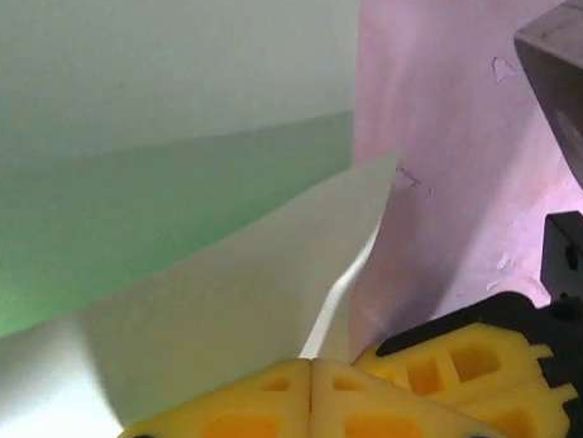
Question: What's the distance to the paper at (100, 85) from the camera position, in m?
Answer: 0.065 m

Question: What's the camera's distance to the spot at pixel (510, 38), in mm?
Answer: 139 mm

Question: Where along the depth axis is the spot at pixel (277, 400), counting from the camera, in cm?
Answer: 7.5 cm

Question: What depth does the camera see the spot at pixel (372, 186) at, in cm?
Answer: 10.4 cm

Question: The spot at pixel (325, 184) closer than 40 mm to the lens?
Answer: no

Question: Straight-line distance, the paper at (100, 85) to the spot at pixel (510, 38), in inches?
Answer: 4.7 in

